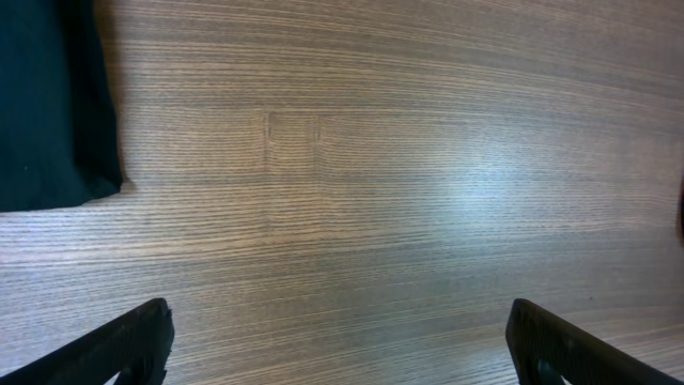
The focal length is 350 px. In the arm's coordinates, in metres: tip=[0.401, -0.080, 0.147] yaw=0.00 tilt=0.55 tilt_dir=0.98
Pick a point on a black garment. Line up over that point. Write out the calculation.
Black garment: at (60, 171)
Going straight down, the gripper lands at: (269, 237)
Offset right in the picture ≈ -0.113 m
Offset up in the picture ≈ 0.043 m
Picture right, in the arm's axes = (cos(yaw), sin(yaw)) = (cos(0.00), sin(0.00)) = (1.000, 0.000)
Picture up, in the arm's axes = (-sin(yaw), cos(yaw)) = (0.000, 1.000)
Move = offset right · picture right + offset up · picture up = -0.113 · (1.000, 0.000) + 0.043 · (0.000, 1.000) = (-0.113, 0.043) m
Target = tip + move = (0.401, -0.080) + (-0.113, 0.043) = (0.288, -0.037) m
Length of the move = √((-0.113)² + 0.043²) = 0.121 m
Lined up to begin with (within 0.02 m)? 0.121 ≥ 0.02, so no
